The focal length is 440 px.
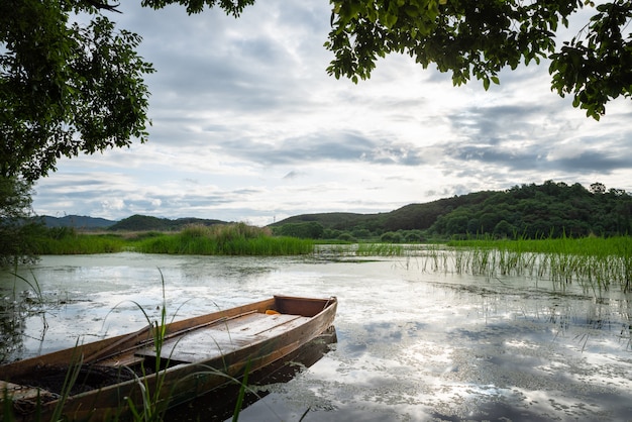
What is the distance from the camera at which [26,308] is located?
5453 mm

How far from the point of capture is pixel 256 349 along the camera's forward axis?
3215 mm

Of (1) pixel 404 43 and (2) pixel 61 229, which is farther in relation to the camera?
(2) pixel 61 229

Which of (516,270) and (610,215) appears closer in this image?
(516,270)

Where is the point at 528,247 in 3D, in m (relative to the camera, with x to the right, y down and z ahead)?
(4.56, 0.79, 9.46)

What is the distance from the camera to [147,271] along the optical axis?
969 cm

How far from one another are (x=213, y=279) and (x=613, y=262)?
7.04m

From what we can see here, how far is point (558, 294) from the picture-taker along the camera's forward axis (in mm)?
6809

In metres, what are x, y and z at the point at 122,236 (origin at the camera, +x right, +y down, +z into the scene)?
(-10.60, 1.41, 24.19)

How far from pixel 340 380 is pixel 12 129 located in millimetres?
6315

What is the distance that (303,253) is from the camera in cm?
1549

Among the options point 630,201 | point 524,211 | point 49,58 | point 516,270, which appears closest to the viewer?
point 49,58

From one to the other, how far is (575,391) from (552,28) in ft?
11.0

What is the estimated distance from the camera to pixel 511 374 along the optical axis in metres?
3.30

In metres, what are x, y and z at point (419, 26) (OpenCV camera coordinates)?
(0.55, -0.98, 2.35)

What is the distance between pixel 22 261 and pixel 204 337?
8.54m

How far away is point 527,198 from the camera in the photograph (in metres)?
24.8

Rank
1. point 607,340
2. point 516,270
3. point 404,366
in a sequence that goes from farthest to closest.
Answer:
point 516,270
point 607,340
point 404,366

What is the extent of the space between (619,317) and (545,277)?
379 centimetres

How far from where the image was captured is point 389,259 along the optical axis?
1328 cm

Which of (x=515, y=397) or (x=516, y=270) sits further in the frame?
(x=516, y=270)

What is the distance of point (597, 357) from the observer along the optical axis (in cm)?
370

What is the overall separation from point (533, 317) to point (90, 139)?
7141 millimetres
